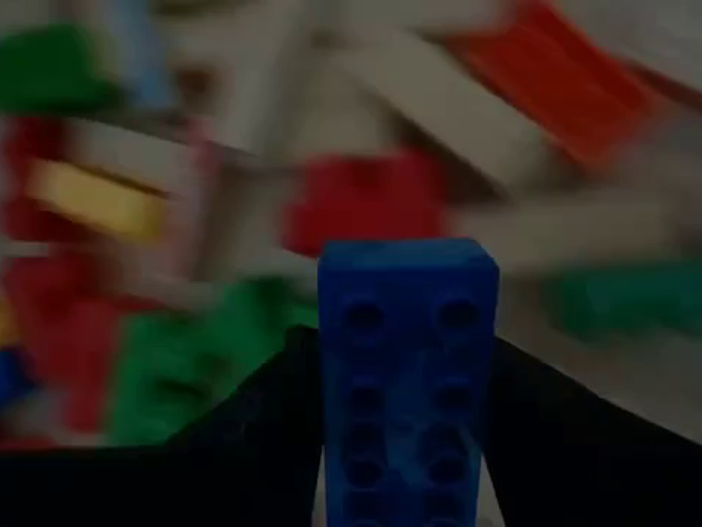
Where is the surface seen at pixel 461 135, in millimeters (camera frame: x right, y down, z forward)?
(40, -46, 170)

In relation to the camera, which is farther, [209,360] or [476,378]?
[209,360]

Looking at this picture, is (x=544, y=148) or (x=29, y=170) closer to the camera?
(x=544, y=148)

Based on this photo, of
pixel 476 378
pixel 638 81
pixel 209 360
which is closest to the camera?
pixel 476 378

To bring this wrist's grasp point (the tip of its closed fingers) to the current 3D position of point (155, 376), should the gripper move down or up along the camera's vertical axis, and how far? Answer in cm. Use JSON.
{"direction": "down", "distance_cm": 3.2}

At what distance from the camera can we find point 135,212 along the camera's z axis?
21.6 cm

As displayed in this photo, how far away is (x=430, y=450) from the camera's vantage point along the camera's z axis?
89mm

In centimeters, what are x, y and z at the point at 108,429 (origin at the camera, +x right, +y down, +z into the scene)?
(-11.2, 7.7, 21.9)

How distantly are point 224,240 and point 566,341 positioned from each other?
15.9cm

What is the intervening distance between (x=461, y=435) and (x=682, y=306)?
4.20 inches

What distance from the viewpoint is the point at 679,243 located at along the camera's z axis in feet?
0.55

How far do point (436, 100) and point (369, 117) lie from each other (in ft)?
0.11

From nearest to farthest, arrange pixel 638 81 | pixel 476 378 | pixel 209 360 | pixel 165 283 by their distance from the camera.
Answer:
pixel 476 378, pixel 638 81, pixel 209 360, pixel 165 283

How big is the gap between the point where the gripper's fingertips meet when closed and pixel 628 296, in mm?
93

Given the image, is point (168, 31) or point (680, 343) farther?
point (168, 31)

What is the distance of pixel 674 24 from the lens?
6.39 inches

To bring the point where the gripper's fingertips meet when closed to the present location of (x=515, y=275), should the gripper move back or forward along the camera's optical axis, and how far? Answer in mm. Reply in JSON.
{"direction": "forward", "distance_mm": 80}

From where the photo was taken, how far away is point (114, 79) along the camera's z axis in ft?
0.75

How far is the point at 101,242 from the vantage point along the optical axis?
0.849 feet

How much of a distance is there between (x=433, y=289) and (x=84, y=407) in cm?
21.1

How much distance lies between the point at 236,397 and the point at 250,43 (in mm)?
173

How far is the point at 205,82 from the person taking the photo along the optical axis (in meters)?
0.23

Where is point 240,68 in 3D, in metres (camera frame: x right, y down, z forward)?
(-0.047, -0.083, 0.202)

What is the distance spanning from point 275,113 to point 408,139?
0.06m

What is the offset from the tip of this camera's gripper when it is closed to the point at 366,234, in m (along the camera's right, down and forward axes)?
(-0.006, -0.030, 0.078)

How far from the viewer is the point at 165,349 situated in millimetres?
212

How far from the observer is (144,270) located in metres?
0.25
